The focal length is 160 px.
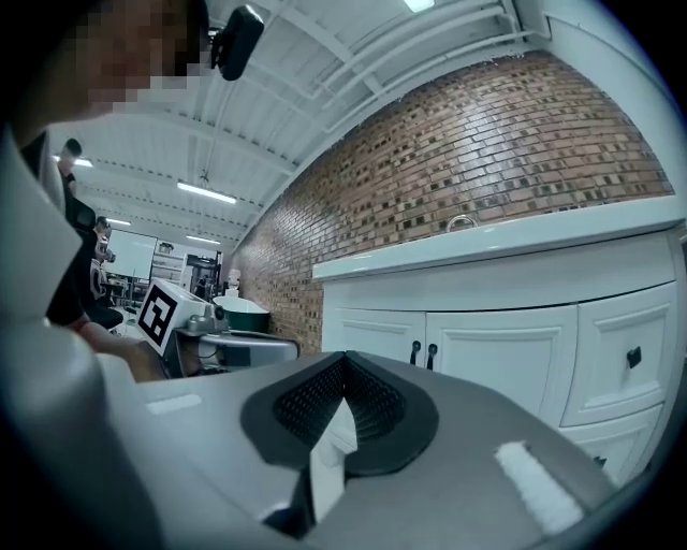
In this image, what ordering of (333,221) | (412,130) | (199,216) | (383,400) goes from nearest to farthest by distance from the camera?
1. (383,400)
2. (412,130)
3. (333,221)
4. (199,216)

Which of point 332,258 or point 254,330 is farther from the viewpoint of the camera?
point 254,330

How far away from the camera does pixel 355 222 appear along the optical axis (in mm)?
1173

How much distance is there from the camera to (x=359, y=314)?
442mm

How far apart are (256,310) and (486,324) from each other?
2.686 meters

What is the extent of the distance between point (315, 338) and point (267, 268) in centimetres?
150.1

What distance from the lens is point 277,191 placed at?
2601mm

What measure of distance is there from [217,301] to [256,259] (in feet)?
3.386

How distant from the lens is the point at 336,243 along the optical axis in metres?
1.302

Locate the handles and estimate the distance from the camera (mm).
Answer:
(432, 350), 286 mm

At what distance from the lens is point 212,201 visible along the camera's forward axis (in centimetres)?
299.7

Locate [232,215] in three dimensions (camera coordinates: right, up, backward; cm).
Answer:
(-296.8, 153.9, -365.5)

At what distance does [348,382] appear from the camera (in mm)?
97

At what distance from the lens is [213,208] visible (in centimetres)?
327.1

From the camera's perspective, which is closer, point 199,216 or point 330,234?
point 330,234

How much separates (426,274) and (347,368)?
29.3cm

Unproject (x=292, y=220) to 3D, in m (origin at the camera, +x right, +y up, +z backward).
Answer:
(-0.669, 0.677, -1.971)

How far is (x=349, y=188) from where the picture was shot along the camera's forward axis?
4.183 feet
